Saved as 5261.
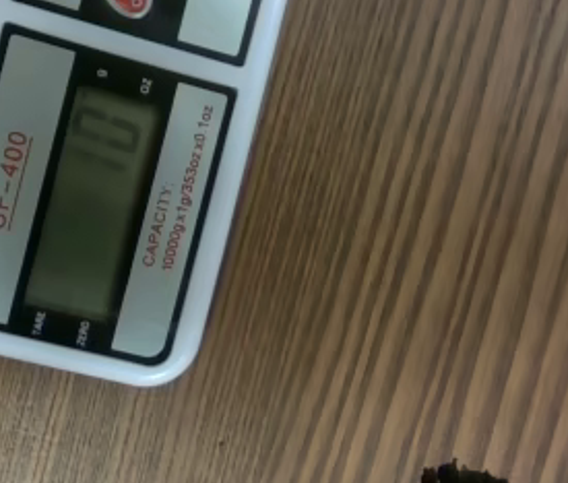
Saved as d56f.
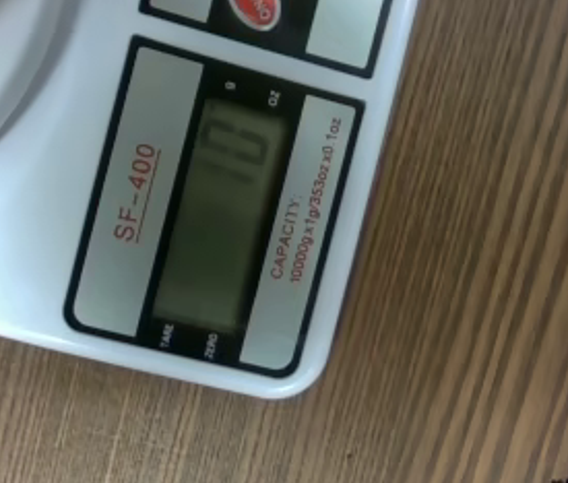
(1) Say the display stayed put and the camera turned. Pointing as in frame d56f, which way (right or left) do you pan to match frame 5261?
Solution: right
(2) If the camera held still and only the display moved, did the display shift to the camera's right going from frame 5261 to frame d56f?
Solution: yes
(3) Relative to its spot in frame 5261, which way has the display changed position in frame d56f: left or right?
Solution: right
